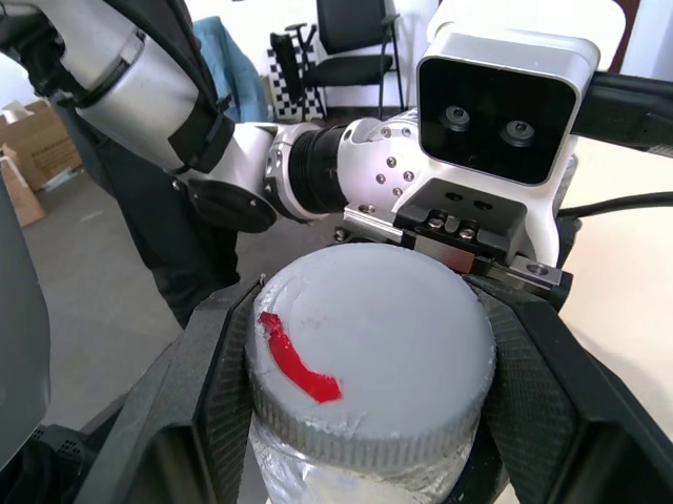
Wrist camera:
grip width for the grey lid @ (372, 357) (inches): 1.8
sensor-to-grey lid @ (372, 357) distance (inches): 2.9
